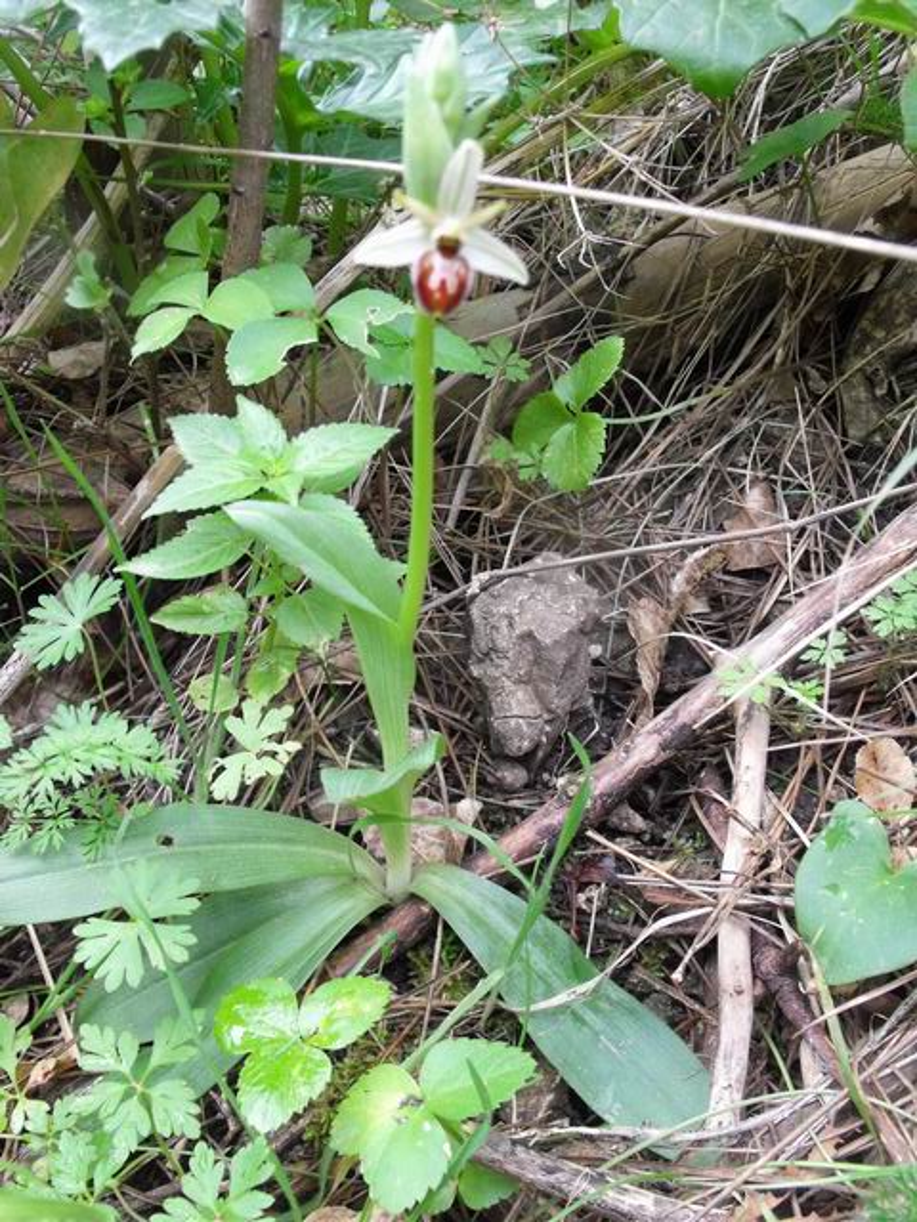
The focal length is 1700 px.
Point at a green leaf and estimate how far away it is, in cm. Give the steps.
Pixel: (581, 1026)
Edges: (428, 865), (696, 1117)
Apparent span = √((696 − 428)² + (1117 − 865)²) = 368 px
Physical span ≈ 8.6 cm
Distance from the camera = focal length × physical span / apparent span = 1700 × 8.6 / 368 = 39.7 cm
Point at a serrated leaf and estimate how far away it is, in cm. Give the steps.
Pixel: (193, 550)
Edges: (119, 569), (243, 533)
Apparent span = √((243 − 119)² + (569 − 533)²) = 129 px
Physical span ≈ 3.2 cm
Distance from the camera = focal length × physical span / apparent span = 1700 × 3.2 / 129 = 42.2 cm
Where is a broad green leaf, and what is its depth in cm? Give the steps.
Pixel: (239, 957)
Edges: (83, 1022), (362, 884)
Apparent span = √((362 − 83)² + (1022 − 884)²) = 311 px
Physical span ≈ 7.5 cm
Distance from the camera = focal length × physical span / apparent span = 1700 × 7.5 / 311 = 41.0 cm
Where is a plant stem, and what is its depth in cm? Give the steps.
Pixel: (419, 478)
Edges: (411, 642), (426, 314)
Apparent span = √((426 − 411)² + (642 − 314)²) = 328 px
Physical span ≈ 7.1 cm
Distance from the camera = focal length × physical span / apparent span = 1700 × 7.1 / 328 = 36.8 cm
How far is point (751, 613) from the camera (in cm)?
49.0
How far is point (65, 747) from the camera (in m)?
0.412
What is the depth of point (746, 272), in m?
0.532
